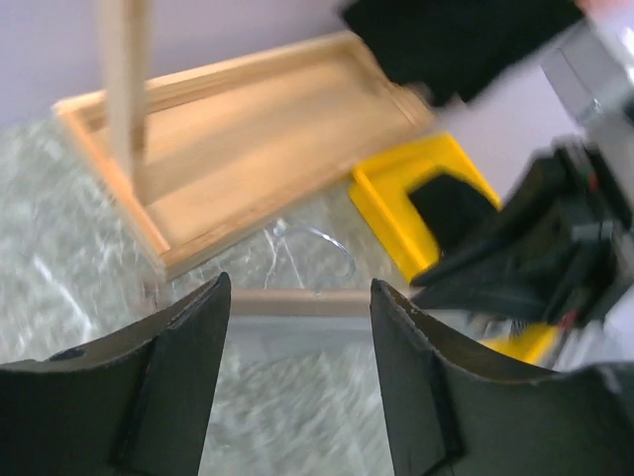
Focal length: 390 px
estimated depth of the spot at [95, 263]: 432 mm
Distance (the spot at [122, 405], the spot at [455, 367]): 59 mm
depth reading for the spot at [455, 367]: 67 mm
